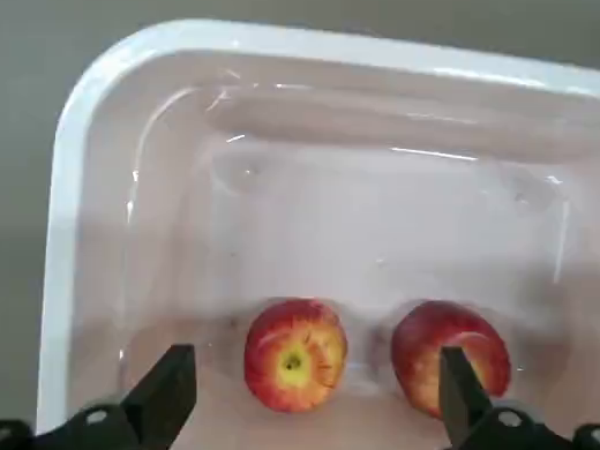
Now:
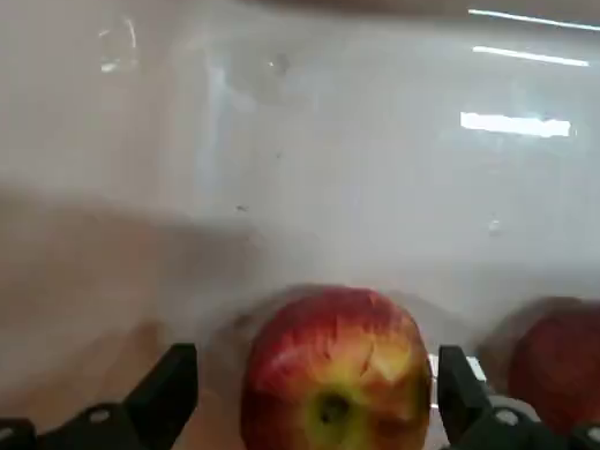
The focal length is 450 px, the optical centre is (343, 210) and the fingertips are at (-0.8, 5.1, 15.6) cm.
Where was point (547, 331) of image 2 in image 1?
[407, 319]
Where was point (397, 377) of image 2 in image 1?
[324, 343]
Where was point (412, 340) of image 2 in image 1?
[332, 325]
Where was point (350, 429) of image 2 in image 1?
[302, 372]
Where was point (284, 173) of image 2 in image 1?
[259, 231]
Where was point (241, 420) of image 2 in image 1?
[245, 374]
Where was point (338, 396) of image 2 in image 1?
[295, 355]
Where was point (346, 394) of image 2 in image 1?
[299, 354]
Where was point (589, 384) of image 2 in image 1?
[417, 345]
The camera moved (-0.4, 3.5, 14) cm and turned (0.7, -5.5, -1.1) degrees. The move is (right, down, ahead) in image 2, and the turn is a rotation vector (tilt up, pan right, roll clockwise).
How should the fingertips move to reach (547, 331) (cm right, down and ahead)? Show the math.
Match in image 1: (407, 319)
Lens distortion: small
Corrected for the turn = (407, 319) rotated by (-0.7, 5.5, 1.1) degrees = (450, 329)
Parallax in x = 450 − 547 = -97 px
Pixels from centre = 450 − 343 = 107 px
Depth = (focal length × move right − pixels from centre × move ahead) / parallax = (450 × (-0.4) − 107 × 14) / (-97) = (-180 − 1498) / (-97) = -1678 / (-97) = 17.3 cm
Right of the camera = (x − centre x) × depth / focal length = (547 − 343) × 17.3 / 450 = 7.8 cm
Down from the camera = (y − centre y) × depth / focal length = (331 − 210) × 17.3 / 450 = 4.7 cm
From the fingertips = (right, down, depth) − fingertips = (7.8, 4.7, 17.3) − (-0.8, 5.1, 15.6) = (8.6, -0.4, 1.7) cm
Between the fingers? no
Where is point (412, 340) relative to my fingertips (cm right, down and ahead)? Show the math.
Match in image 1: (332, 325)
Lens distortion: small
Corrected for the turn = (332, 325) rotated by (-0.7, 5.5, 1.1) degrees = (373, 331)
Parallax in x = 373 − 412 = -39 px
Pixels from centre = 373 − 343 = 30 px
Depth = (focal length × move right − pixels from centre × move ahead) / parallax = (450 × (-0.4) − 30 × 14) / (-39) = (-180 − 420) / (-39) = -600 / (-39) = 15.4 cm
Right of the camera = (x − centre x) × depth / focal length = (412 − 343) × 15.4 / 450 = 2.4 cm
Down from the camera = (y − centre y) × depth / focal length = (340 − 210) × 15.4 / 450 = 4.4 cm
From the fingertips = (right, down, depth) − fingertips = (2.4, 4.4, 15.4) − (-0.8, 5.1, 15.6) = (3.2, -0.7, -0.2) cm
Between the fingers? maybe
